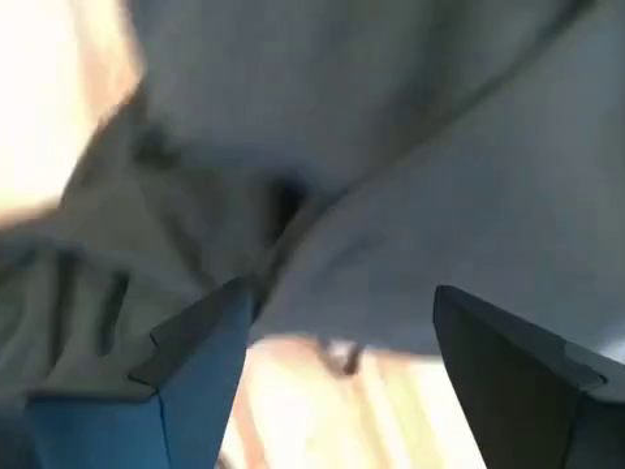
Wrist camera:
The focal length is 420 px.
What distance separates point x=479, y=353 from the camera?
~83 millimeters

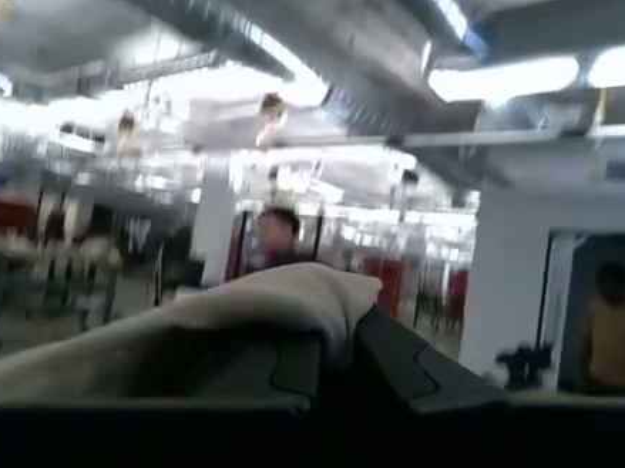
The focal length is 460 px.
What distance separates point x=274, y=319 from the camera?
~79 millimeters

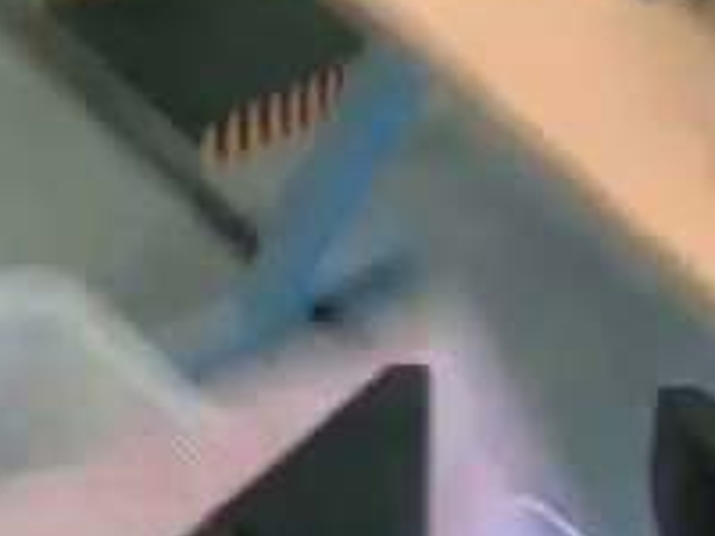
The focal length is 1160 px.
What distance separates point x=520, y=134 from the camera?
~964 millimeters

